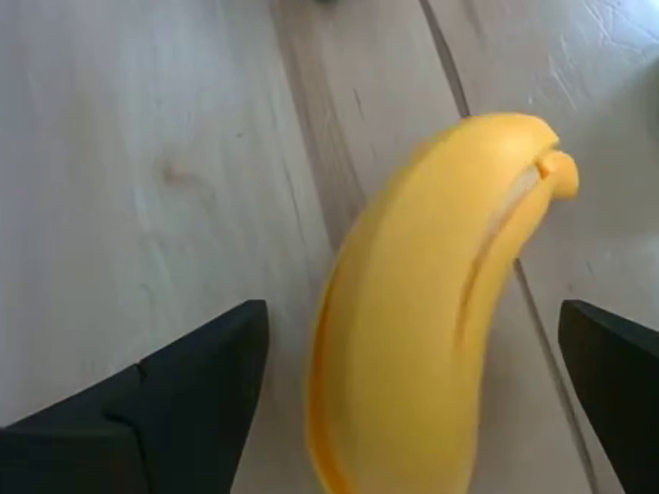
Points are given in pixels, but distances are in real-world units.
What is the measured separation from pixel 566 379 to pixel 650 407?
0.135 ft

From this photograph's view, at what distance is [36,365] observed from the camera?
0.390 ft

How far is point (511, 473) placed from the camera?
0.359ft

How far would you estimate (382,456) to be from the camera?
0.270ft

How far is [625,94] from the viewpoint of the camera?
135 mm

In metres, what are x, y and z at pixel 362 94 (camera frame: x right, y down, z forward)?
(0.010, -0.043, 0.134)

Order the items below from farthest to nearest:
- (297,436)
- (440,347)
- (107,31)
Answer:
(107,31), (297,436), (440,347)

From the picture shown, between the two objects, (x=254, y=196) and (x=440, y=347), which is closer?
(x=440, y=347)

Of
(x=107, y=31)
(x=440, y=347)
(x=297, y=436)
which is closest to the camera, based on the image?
(x=440, y=347)

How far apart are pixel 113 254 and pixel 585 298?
0.120 meters

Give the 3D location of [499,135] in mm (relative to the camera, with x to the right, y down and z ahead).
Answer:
(33, -22, 92)

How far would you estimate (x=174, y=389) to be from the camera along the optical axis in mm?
71

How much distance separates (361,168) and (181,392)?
0.076 metres

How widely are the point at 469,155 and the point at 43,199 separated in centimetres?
10.4

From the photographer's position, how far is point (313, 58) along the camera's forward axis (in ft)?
0.449

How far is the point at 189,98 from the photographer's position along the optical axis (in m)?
0.134

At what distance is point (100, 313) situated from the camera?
0.402ft

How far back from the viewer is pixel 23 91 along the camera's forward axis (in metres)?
0.134

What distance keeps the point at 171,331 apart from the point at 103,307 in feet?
0.061

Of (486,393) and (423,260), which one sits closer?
(423,260)

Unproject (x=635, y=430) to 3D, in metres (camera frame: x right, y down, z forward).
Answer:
(0.053, 0.032, 0.078)
